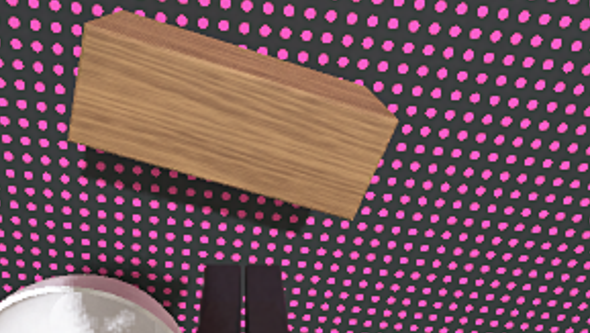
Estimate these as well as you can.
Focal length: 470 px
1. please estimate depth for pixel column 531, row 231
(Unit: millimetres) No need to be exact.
About 269 millimetres
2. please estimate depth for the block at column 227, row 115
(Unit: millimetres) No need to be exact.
About 170 millimetres
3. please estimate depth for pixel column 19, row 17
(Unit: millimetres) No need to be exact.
About 201 millimetres
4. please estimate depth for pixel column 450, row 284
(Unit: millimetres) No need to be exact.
About 278 millimetres
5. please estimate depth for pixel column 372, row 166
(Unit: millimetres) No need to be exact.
About 183 millimetres
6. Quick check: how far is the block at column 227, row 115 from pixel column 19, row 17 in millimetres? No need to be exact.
About 113 millimetres
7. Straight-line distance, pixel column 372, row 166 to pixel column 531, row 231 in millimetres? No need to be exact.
About 134 millimetres
